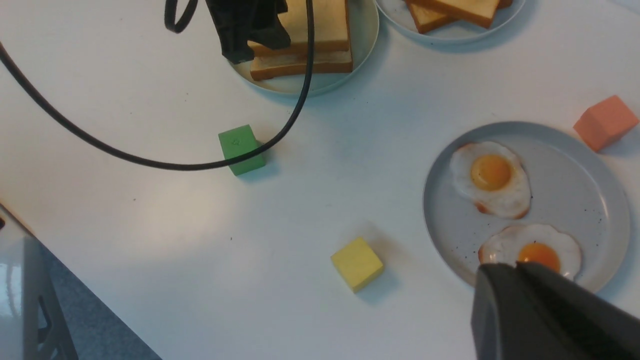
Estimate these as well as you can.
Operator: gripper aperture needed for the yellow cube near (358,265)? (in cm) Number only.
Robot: 3.6
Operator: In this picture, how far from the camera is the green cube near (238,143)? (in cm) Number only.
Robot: 45.6
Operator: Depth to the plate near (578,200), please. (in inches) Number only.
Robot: 17.5
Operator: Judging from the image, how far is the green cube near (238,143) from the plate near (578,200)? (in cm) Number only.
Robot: 33.9
